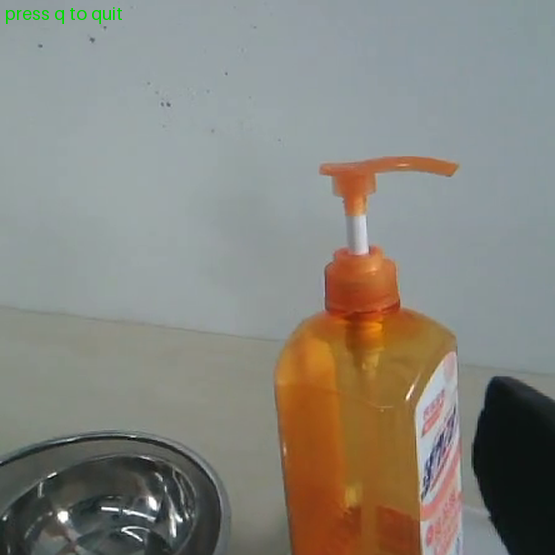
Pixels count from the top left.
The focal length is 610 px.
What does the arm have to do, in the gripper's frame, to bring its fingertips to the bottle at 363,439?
61 mm to the right, 109 mm down, 133 mm forward.
